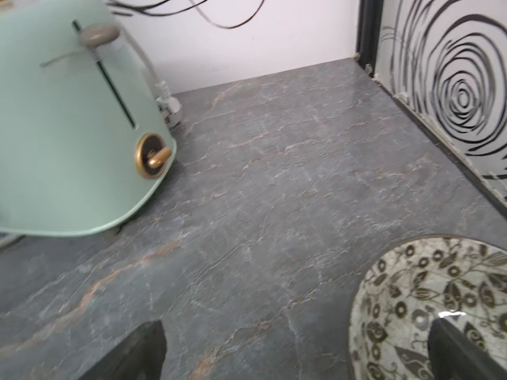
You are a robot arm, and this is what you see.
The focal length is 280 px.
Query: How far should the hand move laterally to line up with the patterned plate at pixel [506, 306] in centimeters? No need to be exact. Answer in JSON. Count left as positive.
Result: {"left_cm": -11}
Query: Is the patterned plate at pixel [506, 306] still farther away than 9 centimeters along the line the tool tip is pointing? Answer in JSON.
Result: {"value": false}
